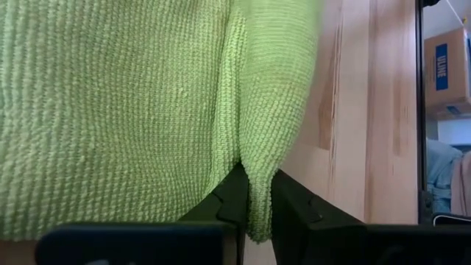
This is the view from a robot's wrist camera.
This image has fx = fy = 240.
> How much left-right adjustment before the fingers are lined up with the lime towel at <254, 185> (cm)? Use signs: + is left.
+0.4
